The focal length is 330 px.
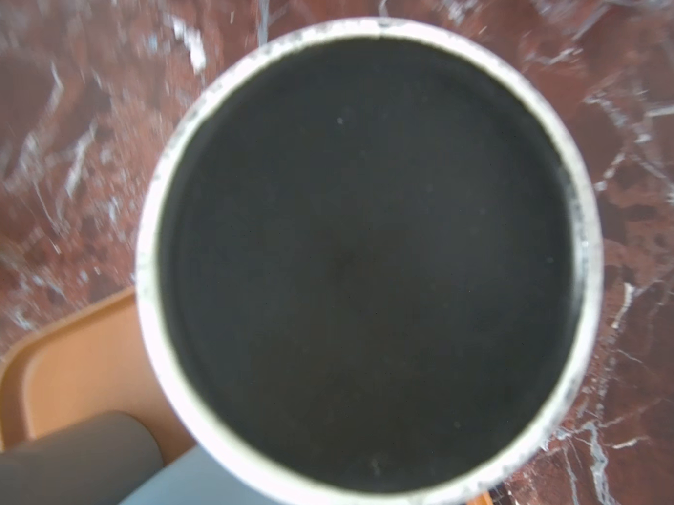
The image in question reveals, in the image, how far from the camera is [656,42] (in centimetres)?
19.0

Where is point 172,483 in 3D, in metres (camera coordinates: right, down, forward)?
(-0.077, 0.104, 0.172)

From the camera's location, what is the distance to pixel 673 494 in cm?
16.3

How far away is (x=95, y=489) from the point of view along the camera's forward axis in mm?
185

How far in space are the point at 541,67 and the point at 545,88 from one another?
0.01 meters

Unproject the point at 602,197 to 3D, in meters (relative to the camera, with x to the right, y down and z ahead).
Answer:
(0.167, -0.032, 0.187)

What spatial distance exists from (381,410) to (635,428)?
0.689ft

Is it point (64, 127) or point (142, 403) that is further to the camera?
point (64, 127)

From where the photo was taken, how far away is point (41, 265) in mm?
267

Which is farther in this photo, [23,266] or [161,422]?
[23,266]

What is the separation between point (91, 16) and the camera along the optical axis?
0.942 feet

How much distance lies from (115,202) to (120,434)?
14.6cm

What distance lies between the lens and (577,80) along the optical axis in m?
0.20

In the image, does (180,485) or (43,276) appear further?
(43,276)

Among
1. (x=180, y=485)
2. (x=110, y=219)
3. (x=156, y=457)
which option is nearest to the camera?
(x=180, y=485)

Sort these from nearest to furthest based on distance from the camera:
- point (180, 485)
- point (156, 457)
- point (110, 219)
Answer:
point (180, 485) → point (156, 457) → point (110, 219)

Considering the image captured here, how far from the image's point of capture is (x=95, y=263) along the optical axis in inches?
10.12

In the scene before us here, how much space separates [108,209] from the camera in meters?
0.26

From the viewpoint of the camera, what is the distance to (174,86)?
26.3 centimetres

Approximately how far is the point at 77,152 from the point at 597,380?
385 millimetres

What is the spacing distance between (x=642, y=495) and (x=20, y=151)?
0.47 meters

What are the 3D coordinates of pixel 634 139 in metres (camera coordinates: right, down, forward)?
(0.190, -0.067, 0.187)

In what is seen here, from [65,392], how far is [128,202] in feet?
0.41
